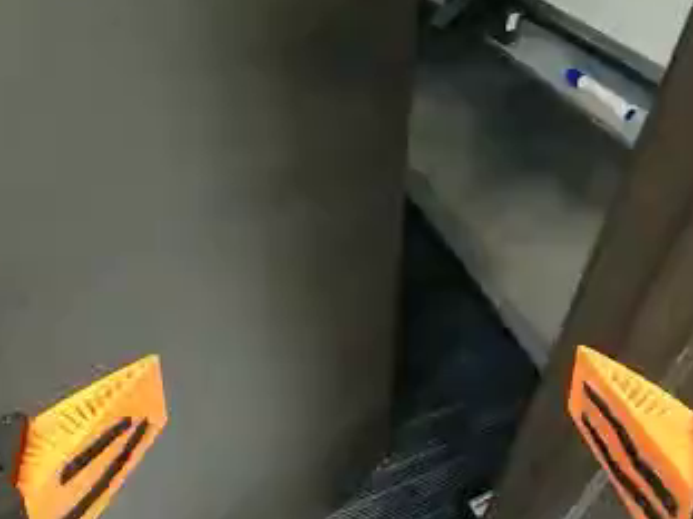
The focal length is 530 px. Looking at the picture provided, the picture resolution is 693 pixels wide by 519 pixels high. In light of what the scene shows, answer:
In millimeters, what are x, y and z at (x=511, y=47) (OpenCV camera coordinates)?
(253, -326, 800)

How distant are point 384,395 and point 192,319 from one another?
18.43 inches

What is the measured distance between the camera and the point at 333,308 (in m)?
0.61

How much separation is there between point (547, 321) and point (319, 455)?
54.7 cm

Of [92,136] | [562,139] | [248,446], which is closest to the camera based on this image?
[92,136]

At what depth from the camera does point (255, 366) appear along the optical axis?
1.874ft

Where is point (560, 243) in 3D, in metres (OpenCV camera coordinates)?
(0.394, -0.028, 0.970)

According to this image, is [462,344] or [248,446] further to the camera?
[462,344]

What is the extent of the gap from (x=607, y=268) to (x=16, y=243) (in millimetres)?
370

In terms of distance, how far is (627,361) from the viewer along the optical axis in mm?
336

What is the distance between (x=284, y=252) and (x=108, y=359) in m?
0.17

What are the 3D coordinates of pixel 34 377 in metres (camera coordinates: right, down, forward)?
(-0.227, 0.086, 0.392)

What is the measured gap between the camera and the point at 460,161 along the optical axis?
1.21 m

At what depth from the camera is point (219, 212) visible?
1.386 feet

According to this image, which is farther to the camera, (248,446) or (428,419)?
(428,419)

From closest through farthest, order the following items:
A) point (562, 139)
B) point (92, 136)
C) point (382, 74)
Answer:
point (92, 136)
point (382, 74)
point (562, 139)

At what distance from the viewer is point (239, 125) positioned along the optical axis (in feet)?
1.28

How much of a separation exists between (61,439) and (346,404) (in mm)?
667

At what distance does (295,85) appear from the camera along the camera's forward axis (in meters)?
0.40

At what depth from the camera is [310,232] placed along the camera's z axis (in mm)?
510

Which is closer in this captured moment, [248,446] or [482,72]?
[248,446]

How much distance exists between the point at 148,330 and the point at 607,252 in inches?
13.82

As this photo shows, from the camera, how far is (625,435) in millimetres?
146
